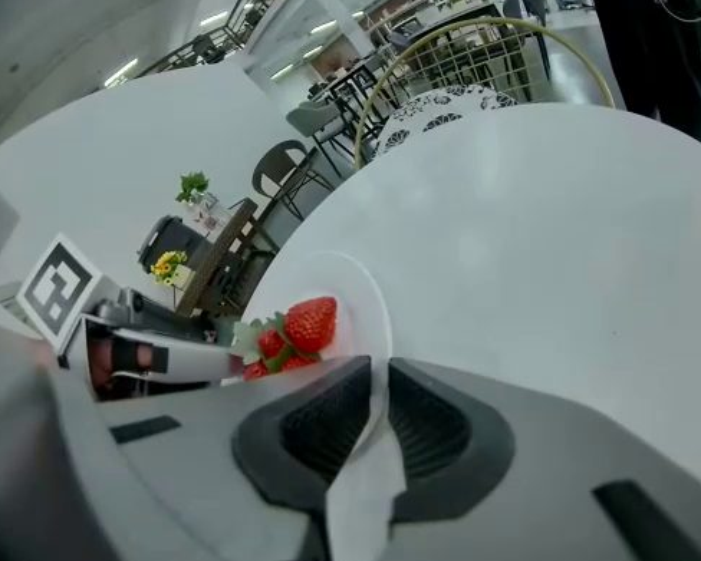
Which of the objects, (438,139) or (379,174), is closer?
(438,139)

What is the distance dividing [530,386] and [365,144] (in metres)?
2.591

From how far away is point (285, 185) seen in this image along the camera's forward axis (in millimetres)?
1727

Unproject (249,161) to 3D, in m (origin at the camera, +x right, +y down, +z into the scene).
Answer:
(-1.346, -1.500, 2.489)

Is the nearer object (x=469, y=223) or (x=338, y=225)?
(x=469, y=223)

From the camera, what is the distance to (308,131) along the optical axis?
1607 mm

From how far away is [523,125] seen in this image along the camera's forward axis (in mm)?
133

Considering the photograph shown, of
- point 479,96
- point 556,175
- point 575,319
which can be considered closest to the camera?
point 575,319

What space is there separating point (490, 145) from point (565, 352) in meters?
0.177

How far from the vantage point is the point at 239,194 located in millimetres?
2450

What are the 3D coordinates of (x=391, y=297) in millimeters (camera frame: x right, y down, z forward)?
(28, 12, 149)

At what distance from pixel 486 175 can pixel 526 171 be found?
0.032 meters

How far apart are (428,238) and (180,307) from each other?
1.067 metres

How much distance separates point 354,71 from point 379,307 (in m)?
2.457

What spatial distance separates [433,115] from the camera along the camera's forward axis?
1.319 ft

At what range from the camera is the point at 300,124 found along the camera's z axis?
5.076 feet

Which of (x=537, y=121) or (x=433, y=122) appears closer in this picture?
(x=537, y=121)

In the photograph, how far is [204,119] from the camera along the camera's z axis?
81.81 inches

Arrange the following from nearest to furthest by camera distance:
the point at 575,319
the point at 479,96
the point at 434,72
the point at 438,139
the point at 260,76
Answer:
the point at 575,319 < the point at 438,139 < the point at 479,96 < the point at 434,72 < the point at 260,76

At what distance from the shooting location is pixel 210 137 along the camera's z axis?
7.082ft

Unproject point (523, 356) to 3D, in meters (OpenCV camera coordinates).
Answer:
(0.080, 0.038, 0.083)

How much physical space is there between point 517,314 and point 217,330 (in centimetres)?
269.1

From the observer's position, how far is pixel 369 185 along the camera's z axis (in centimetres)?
23.7
